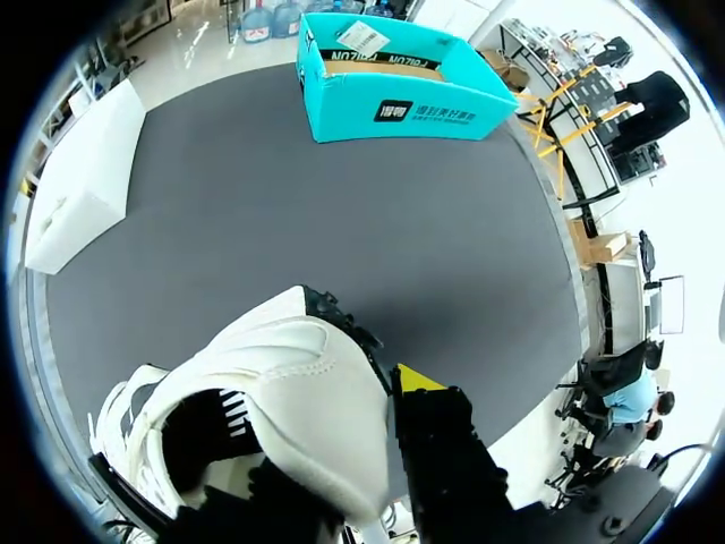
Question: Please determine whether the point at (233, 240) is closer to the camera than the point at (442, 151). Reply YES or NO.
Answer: YES

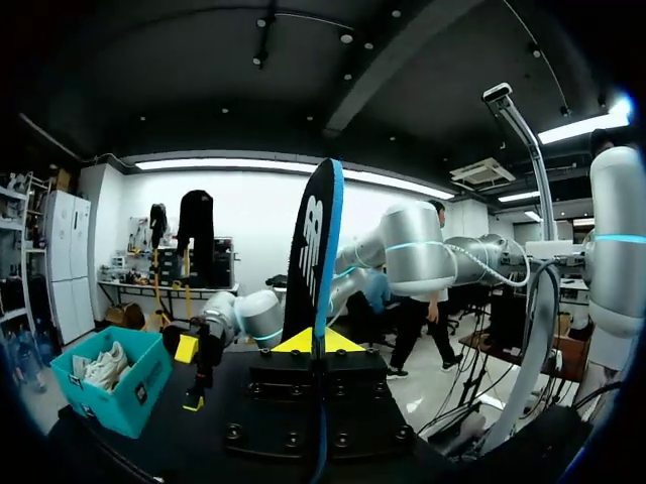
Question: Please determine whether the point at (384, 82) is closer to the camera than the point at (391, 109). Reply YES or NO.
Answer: YES

